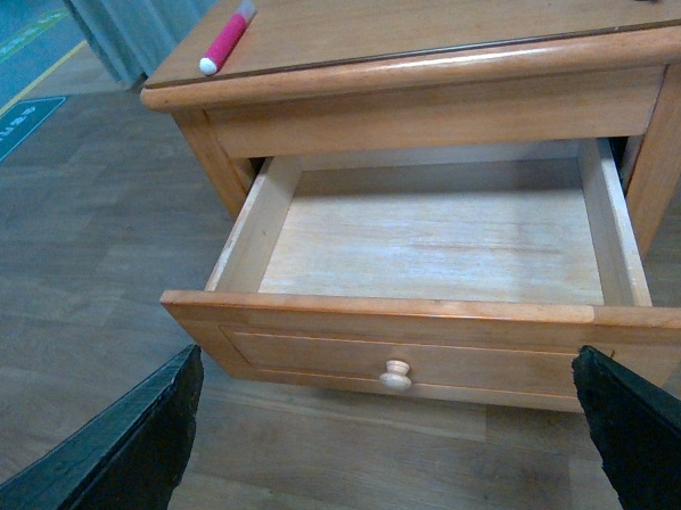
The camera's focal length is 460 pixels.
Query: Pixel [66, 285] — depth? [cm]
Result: 103.5 cm.
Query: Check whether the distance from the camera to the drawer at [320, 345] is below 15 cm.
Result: no
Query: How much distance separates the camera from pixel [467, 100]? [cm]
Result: Looks like 36.2 cm.
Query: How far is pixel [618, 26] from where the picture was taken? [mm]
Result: It's roughly 300 mm from the lens.
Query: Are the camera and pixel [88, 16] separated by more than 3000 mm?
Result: no
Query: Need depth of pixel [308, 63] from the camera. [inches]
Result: Looks like 14.5 in.
